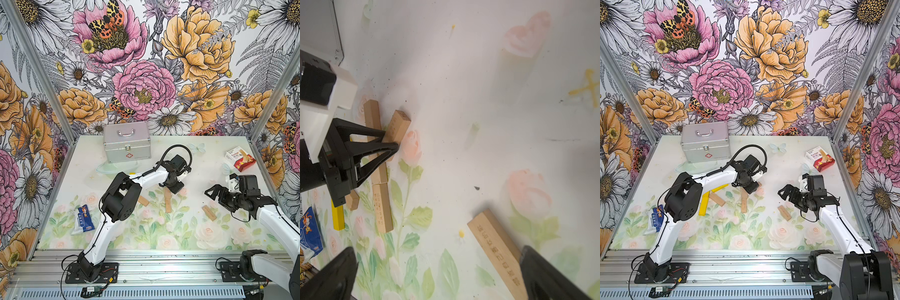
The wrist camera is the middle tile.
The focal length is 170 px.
How much more must the gripper move forward for its fingers to be level with the loose wooden block at column 495, row 244?
Options: 9 centimetres | 5 centimetres | 2 centimetres | 1 centimetre
-> 5 centimetres
On which side, left or right, of the fingers is the loose wooden block at column 495, row 244?
Options: left | right
-> right
